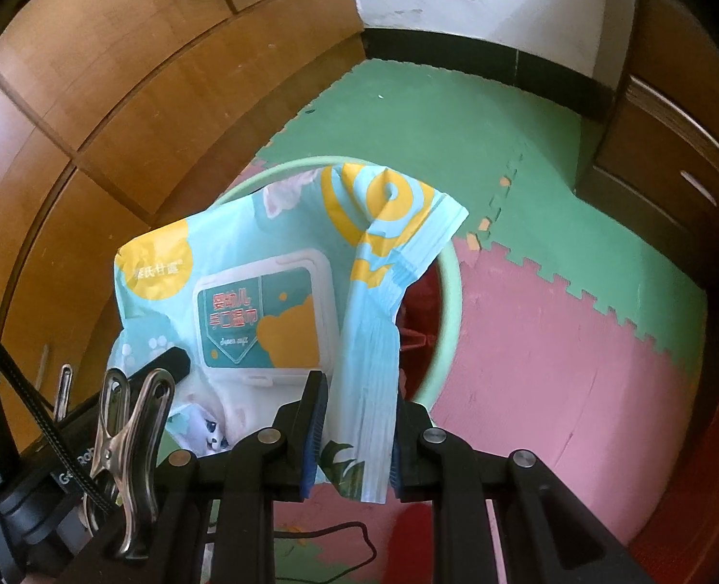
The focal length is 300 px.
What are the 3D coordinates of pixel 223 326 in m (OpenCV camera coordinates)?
(-0.072, 0.018, 0.145)

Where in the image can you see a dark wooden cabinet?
(667, 125)

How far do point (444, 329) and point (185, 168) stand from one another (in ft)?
1.866

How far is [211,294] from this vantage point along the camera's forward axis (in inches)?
5.96

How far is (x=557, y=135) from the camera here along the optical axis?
49.6cm

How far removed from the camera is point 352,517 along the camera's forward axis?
0.330 metres

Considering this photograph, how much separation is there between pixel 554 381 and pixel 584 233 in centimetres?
26.8

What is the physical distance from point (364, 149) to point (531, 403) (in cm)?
55.5

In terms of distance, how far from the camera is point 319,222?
132mm

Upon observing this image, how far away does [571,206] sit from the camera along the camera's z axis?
0.428 m

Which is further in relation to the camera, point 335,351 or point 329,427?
point 335,351

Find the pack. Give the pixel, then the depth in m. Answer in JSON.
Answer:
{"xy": [258, 293], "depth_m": 0.140}

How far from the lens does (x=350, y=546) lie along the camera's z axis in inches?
12.26

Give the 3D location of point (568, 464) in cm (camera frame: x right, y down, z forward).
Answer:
(29.9, 23.9, 28.9)

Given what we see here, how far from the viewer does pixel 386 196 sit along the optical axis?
114mm

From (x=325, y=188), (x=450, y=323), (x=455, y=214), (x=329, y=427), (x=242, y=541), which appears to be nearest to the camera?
(x=242, y=541)

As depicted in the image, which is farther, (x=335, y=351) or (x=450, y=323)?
(x=450, y=323)

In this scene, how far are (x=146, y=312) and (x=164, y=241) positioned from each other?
0.046 m

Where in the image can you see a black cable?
(329,531)

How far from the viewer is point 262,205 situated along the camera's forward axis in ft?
0.482
